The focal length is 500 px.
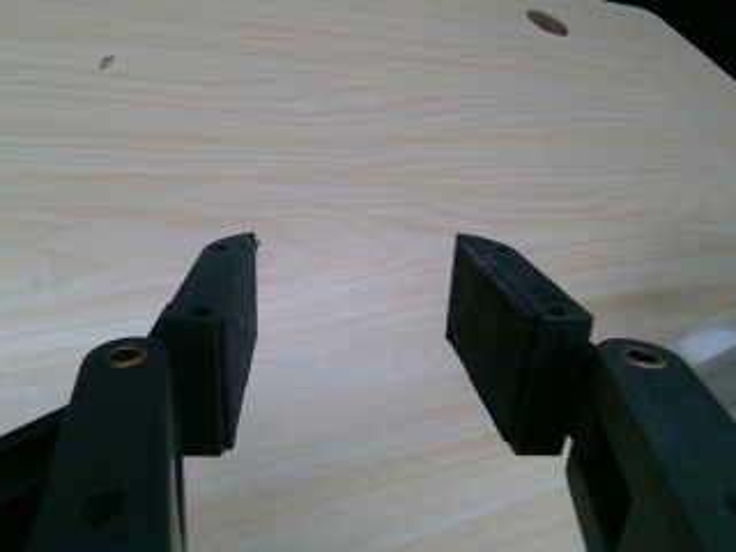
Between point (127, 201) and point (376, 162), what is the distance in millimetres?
145

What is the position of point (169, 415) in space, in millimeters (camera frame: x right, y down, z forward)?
(-25, 18, 62)

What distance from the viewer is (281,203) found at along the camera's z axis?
0.839 ft

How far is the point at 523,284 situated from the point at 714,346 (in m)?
0.203

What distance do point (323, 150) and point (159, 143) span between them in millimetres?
92

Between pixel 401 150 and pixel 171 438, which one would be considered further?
pixel 401 150

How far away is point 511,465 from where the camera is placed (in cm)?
21.4

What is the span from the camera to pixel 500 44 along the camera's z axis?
47.0 centimetres

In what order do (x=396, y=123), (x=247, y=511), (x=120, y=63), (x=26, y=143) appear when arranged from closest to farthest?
(x=247, y=511)
(x=26, y=143)
(x=120, y=63)
(x=396, y=123)

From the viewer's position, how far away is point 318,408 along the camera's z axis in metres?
0.197

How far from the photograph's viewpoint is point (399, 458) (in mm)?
197

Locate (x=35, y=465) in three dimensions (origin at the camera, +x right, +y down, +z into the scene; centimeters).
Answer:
(-4.6, 2.6, 6.5)

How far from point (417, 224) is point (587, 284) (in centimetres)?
10.8

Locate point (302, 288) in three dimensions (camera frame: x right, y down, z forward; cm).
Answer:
(-3.1, 0.6, 22.9)

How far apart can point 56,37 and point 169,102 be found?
7.9 cm

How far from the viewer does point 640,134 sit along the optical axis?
45.1 centimetres

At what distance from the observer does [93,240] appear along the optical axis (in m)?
0.205

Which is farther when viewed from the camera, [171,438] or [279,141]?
[279,141]

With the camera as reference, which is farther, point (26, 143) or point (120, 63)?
point (120, 63)

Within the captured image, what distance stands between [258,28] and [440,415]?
0.292 metres

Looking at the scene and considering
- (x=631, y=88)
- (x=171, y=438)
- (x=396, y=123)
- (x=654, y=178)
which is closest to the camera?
(x=171, y=438)

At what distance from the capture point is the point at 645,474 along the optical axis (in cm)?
6.0

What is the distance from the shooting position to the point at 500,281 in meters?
0.092
